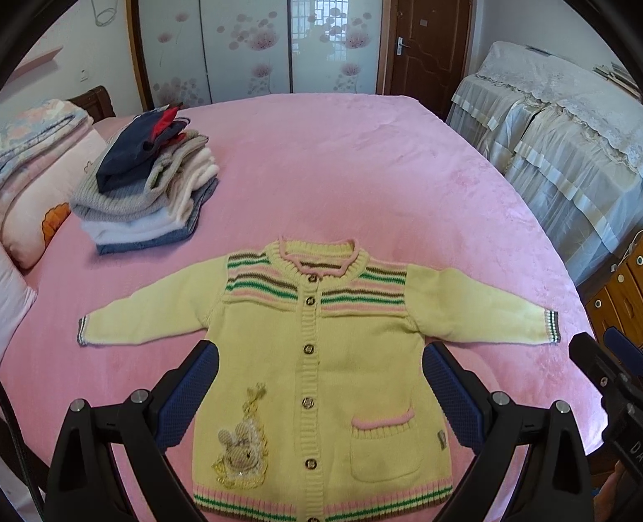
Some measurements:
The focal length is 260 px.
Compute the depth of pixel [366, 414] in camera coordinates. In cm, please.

approx. 24.8cm

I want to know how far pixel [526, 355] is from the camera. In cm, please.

approx. 28.4cm

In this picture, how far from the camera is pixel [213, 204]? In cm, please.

approx. 52.9cm

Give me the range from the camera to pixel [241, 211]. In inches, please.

approx. 19.8in

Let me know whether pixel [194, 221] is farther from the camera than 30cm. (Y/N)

Y

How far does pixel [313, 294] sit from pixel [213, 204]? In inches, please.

approx. 13.3in

